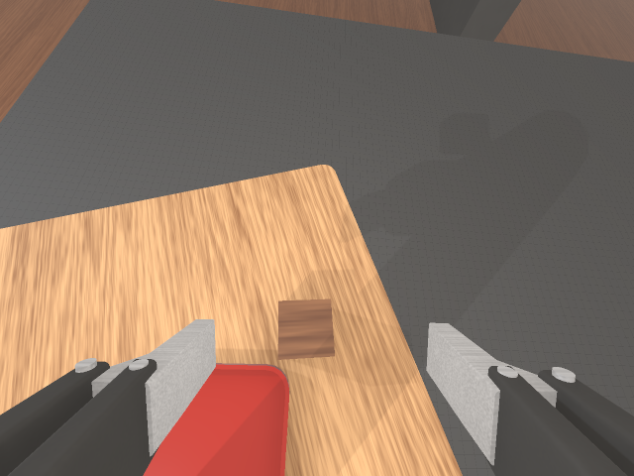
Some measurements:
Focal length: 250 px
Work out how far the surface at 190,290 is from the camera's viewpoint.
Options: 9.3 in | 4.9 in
9.3 in
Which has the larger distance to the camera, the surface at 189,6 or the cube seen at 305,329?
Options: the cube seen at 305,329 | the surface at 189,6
the surface at 189,6
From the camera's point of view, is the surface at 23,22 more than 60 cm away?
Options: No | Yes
Yes
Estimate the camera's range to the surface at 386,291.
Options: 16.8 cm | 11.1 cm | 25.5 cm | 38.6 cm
25.5 cm
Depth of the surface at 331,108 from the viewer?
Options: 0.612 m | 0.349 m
0.349 m
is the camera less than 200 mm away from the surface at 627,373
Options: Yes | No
No
